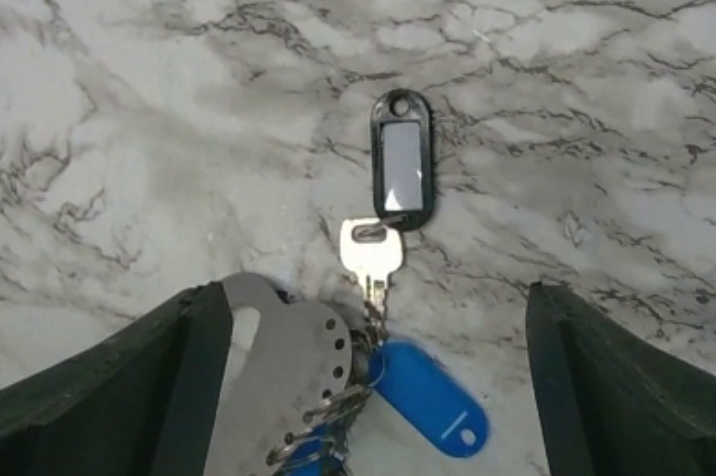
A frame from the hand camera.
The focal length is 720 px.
The 3D distance between the black-rimmed tag @ 401,176 and the small key @ 368,244 comes to 0.028 m.
The maximum extent of the blue tag @ 418,387 is roughly 0.049 m.
From the lens, the blue tag @ 418,387 is about 0.246 m away.
The physical width of the blue tag @ 418,387 comes out to 0.020 m.
The black-rimmed tag @ 401,176 has a width of 0.021 m.
